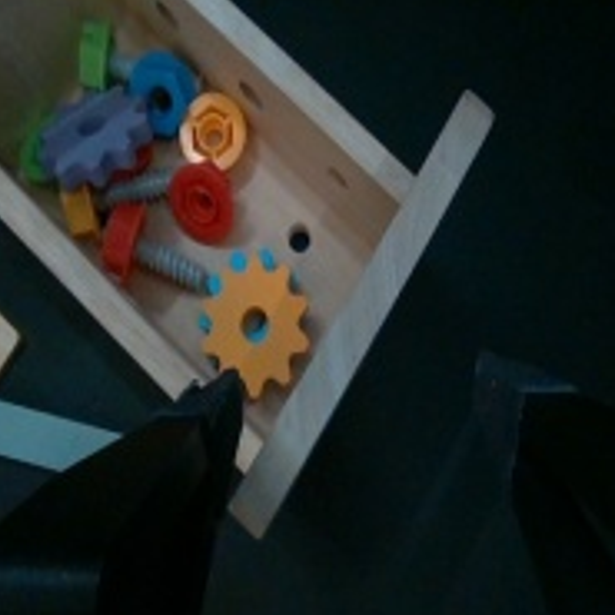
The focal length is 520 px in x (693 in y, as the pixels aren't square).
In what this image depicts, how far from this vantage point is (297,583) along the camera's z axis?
0.256 meters

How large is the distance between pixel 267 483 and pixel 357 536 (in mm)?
110

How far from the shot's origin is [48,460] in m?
0.262

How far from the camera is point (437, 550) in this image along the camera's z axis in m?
0.257

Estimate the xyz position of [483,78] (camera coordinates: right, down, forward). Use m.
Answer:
(0.102, -0.099, 0.298)

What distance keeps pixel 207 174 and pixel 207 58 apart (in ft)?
0.141

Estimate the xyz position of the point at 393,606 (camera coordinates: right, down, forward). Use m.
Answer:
(0.043, 0.111, 0.253)

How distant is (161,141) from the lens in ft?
0.915

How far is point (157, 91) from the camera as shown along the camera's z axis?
0.886ft

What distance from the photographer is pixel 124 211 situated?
25.5 cm

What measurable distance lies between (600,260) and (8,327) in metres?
0.317

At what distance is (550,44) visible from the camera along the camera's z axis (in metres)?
0.301

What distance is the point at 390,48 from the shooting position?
30.1 centimetres

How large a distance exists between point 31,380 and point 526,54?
306 mm
